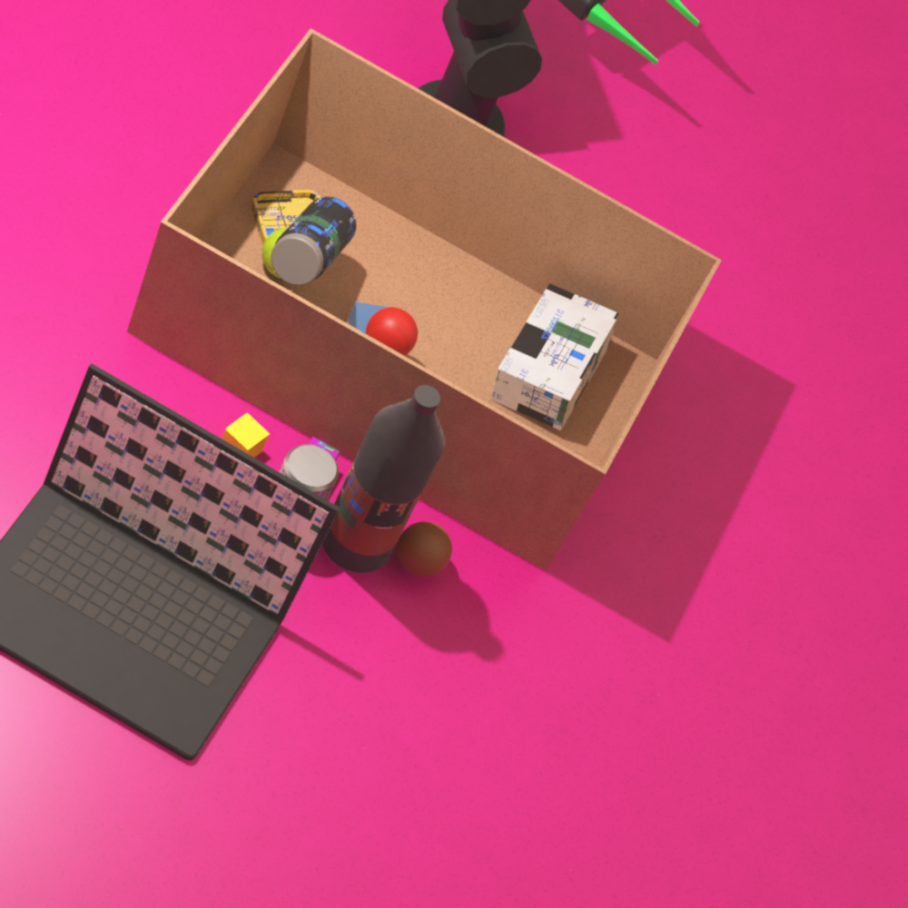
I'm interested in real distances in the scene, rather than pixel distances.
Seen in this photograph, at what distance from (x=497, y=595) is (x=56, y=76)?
0.924 meters

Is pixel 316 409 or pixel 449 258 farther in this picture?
pixel 449 258

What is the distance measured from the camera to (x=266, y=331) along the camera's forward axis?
3.024m

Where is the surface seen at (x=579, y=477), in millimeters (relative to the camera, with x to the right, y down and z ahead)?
(148, 27, 2969)

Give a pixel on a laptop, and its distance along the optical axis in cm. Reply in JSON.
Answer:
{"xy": [153, 564], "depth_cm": 294.6}

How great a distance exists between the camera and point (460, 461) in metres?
3.041

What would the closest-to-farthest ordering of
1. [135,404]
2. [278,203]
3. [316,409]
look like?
[135,404] < [316,409] < [278,203]

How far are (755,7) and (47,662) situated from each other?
162.2 centimetres

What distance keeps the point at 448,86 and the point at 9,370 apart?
0.739 metres

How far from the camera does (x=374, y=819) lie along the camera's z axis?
285.6 centimetres

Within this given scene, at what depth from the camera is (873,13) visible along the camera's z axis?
3.892 m

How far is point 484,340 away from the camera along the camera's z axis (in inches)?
129.66

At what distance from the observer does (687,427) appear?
331.5 cm

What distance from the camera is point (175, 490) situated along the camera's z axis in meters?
2.894

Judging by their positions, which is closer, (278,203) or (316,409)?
(316,409)

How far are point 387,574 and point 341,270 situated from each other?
460 mm

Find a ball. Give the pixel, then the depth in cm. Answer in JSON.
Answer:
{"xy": [424, 548], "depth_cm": 301.0}

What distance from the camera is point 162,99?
132.70 inches

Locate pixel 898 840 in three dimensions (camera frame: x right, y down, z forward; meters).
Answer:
(0.537, 0.467, 3.046)
